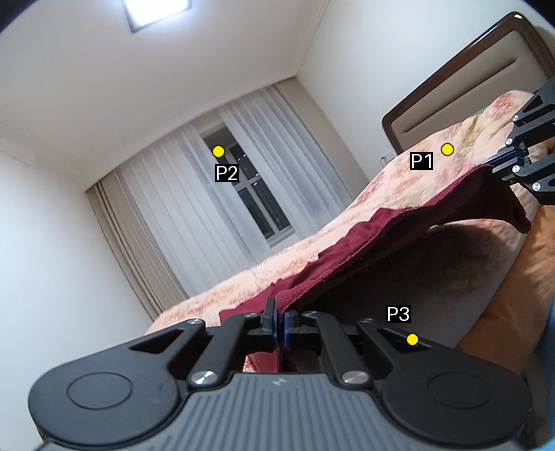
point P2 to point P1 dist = 3.33 meters.
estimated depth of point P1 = 0.81 meters.
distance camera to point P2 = 3.59 meters.
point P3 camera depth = 0.07 meters.
